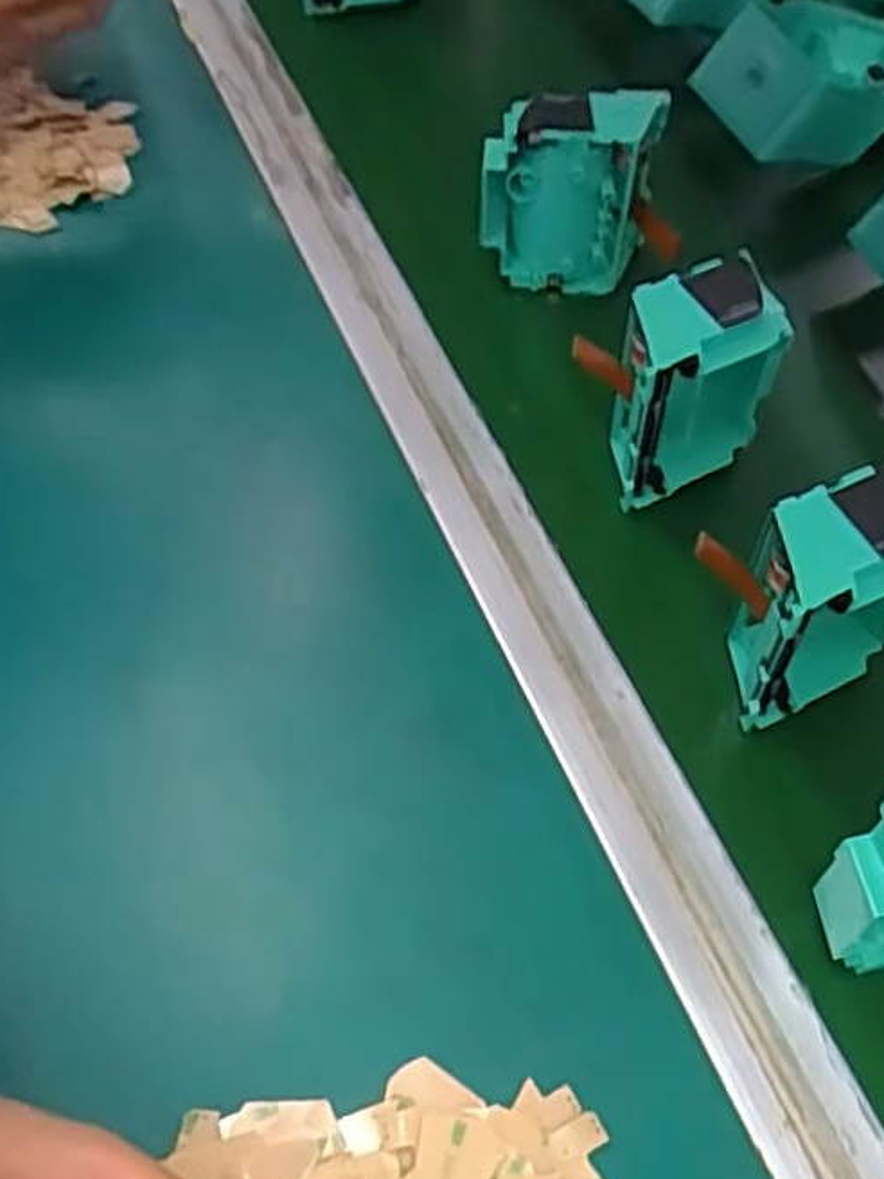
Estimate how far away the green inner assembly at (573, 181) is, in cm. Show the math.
Edge pixels: (588, 91), (587, 298)
Physical size ~ 9.2 cm
Size in pixels = sqrt((588 - 587)**2 + (298 - 91)**2) = 207 px
Focal length ~ 1070 px
Distance = focal length * physical size / size in pixels = 1070 * 9.2 / 207 = 47.6 cm
